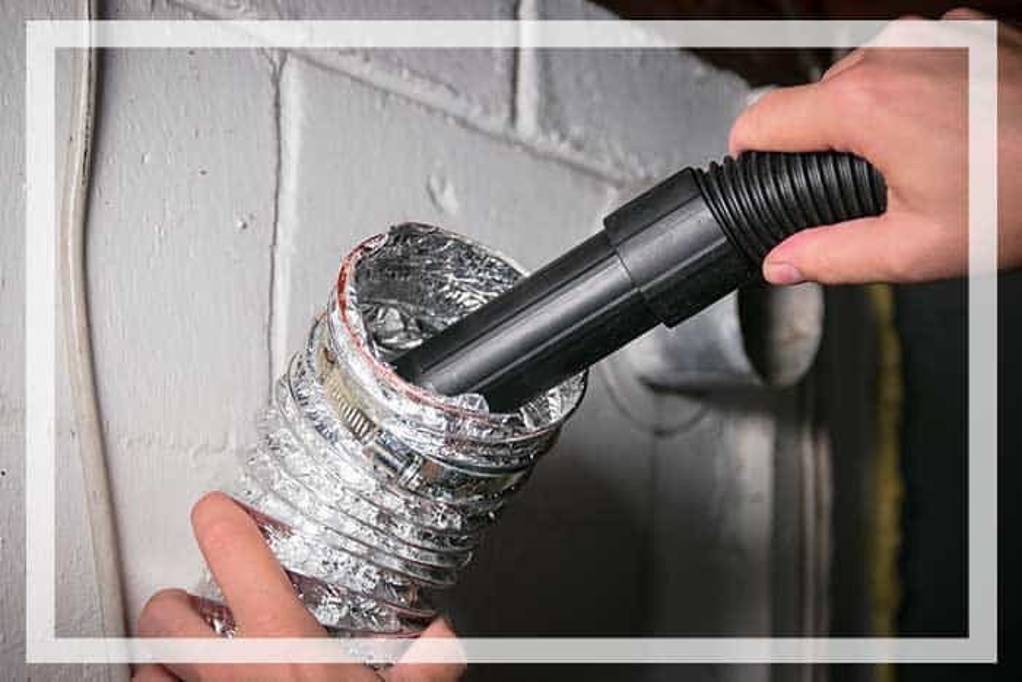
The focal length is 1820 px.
I need the width of the black vacuum nozzle at (644,270). I need it in millimeters. No need to be exact. Tell me briefly. -> Around 46 mm, I'd say.
Estimate the distance between the camera and the black vacuum nozzle at (644,270). I need it in millimeters. No need to be exact. Tell me briefly. -> Somewhere near 673 mm.
